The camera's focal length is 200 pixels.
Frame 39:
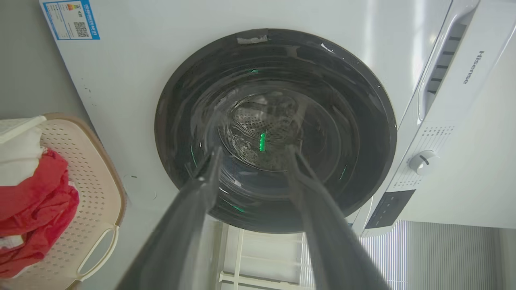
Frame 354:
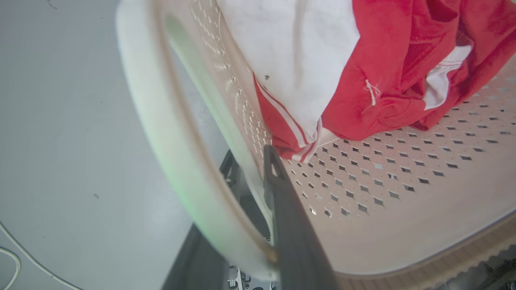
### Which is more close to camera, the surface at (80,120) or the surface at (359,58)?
The surface at (359,58), I think.

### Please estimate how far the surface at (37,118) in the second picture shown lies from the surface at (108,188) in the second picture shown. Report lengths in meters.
Straight line: 0.199 m.

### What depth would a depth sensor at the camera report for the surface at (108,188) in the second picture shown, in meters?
Approximately 0.392 m.

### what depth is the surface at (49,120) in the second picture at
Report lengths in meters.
That's 0.366 m.

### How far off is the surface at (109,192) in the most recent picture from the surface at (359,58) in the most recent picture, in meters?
roughly 0.487 m

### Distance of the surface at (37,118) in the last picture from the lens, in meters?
Looks like 0.373 m.

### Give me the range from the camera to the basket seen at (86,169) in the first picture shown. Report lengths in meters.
Its depth is about 0.423 m.

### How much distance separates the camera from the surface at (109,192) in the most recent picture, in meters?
0.394 m, roughly.

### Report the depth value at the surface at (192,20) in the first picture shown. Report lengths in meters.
It's 0.352 m away.

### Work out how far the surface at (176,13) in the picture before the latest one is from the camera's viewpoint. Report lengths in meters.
About 0.350 m from the camera.

